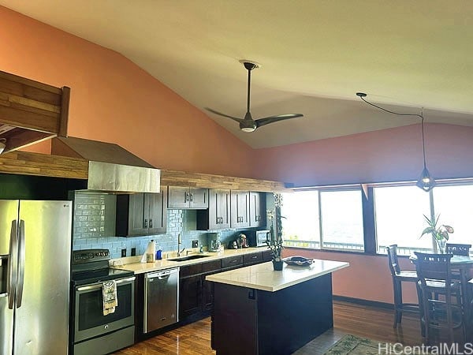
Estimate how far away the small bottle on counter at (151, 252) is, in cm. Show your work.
Edges: (151, 239), (150, 262)
Physical span ≈ 32.9 cm
Span in pixels = sqrt((151 - 150)^2 + (262 - 239)^2) = 23 px
Focal length ≈ 330 px
Distance = focal length * physical span / span in pixels = 330 * 32.9 / 23 = 472.0 cm
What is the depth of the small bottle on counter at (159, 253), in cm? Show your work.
Edges: (159, 248), (159, 260)
Physical span ≈ 17.5 cm
Span in pixels = 260 - 248 = 12 px
Distance = focal length * physical span / span in pixels = 330 * 17.5 / 12 = 481.2 cm
